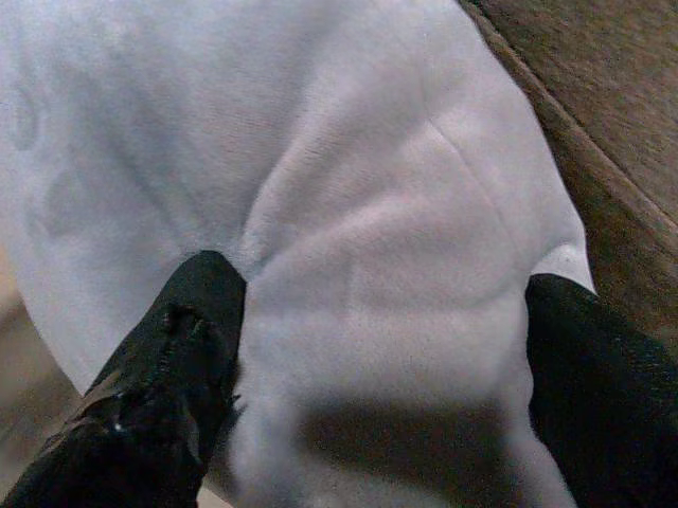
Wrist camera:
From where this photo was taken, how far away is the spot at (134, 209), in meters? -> 0.092
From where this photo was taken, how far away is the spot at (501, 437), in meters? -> 0.077
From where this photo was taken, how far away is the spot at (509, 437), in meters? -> 0.077
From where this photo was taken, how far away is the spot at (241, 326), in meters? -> 0.087
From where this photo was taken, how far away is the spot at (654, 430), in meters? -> 0.062
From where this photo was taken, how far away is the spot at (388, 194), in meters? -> 0.074
